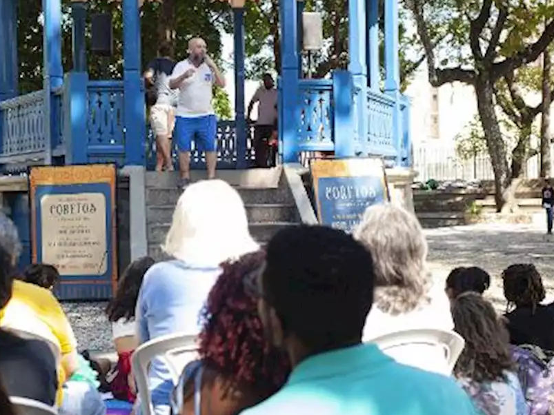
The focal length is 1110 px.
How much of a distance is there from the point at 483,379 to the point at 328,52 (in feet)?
91.8

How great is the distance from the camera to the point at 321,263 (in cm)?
222

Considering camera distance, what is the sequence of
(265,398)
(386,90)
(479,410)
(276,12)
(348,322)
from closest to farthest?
(348,322) < (265,398) < (479,410) < (386,90) < (276,12)

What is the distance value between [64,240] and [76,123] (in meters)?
1.23

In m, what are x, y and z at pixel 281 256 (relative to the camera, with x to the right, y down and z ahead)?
(0.01, 0.10, 2.24)

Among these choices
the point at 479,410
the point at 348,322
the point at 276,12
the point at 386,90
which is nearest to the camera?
the point at 348,322

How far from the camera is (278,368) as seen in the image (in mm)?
2776

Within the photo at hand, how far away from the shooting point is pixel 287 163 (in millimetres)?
11909

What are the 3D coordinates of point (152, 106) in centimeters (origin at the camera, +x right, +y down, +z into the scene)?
(-135, -110, 1201)

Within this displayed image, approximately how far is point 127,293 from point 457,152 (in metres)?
37.1

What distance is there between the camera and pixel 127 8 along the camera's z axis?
38.8ft

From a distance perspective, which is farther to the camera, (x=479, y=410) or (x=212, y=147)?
(x=212, y=147)

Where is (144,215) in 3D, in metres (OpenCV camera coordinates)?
(-1.33, 0.08, 11.10)

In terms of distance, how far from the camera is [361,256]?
229 centimetres

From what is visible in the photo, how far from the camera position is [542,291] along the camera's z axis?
623 cm

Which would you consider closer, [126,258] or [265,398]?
[265,398]

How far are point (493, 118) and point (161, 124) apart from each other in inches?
739

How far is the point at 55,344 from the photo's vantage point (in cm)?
374

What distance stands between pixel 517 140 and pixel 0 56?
22781mm

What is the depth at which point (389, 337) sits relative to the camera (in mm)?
3842

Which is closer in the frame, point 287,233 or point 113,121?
point 287,233

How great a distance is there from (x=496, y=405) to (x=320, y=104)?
25.7 feet

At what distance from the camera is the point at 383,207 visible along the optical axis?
4.16m
